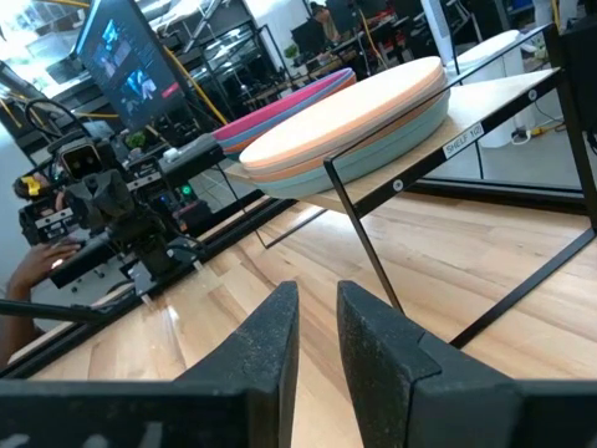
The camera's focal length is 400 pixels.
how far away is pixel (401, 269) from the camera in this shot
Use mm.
432 millimeters
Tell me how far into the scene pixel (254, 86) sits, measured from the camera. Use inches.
171.0 inches
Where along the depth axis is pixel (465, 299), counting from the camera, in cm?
34.8 centimeters
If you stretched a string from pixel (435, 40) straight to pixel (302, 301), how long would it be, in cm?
407.1 centimeters
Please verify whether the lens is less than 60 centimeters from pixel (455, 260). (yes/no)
yes
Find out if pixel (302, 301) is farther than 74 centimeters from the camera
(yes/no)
no
